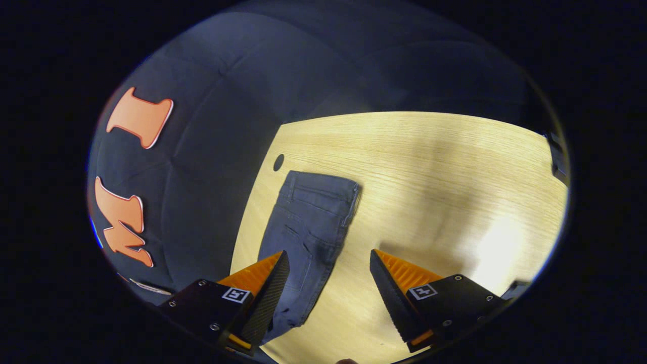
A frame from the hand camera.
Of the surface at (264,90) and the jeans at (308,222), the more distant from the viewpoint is the surface at (264,90).
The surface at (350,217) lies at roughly 0.205 m from the camera.
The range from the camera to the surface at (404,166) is 0.180 m.
